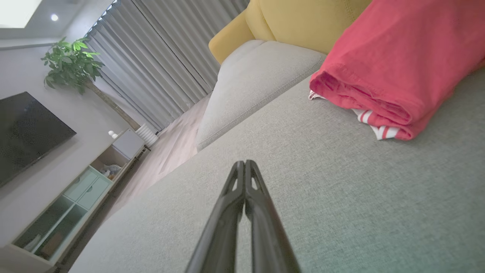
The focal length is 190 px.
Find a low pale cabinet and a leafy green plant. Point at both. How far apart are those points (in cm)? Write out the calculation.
Low pale cabinet: pixel (75, 197), depth ~ 176.7 cm
Leafy green plant: pixel (69, 62), depth ~ 244.3 cm
Gap across the image ~ 181.9 cm
Depth gap = 244.3 - 176.7 = 67.6 cm
Total distance = sqrt(gap across the image**2 + depth gap**2) = sqrt(181.9**2 + 67.6**2) = 194.1 cm
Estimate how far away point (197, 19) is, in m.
3.020
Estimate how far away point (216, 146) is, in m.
0.406
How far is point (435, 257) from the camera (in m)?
0.105
